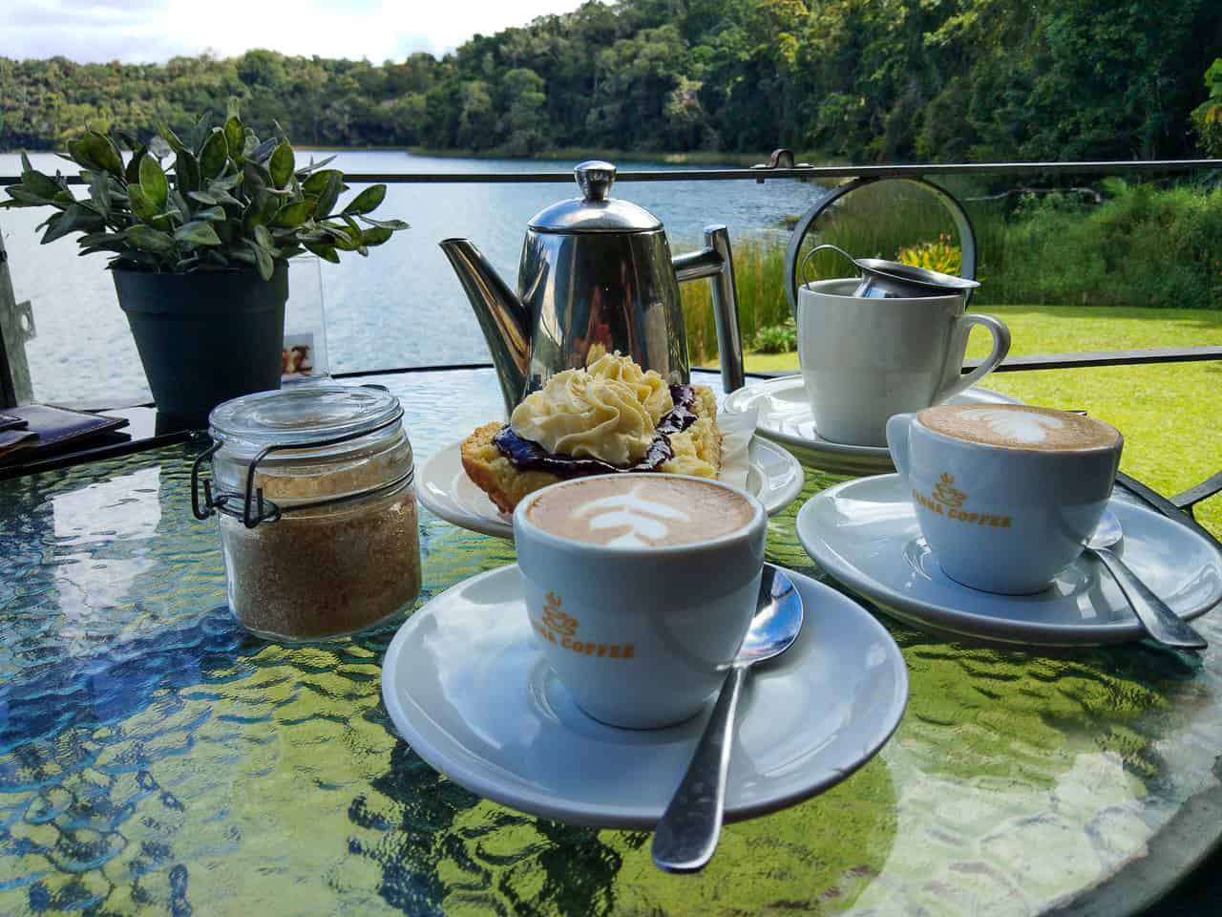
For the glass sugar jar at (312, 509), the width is 0.08m.
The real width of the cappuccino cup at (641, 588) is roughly 0.07m.
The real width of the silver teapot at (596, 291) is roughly 0.15m.
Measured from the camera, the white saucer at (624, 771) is 0.34m away.
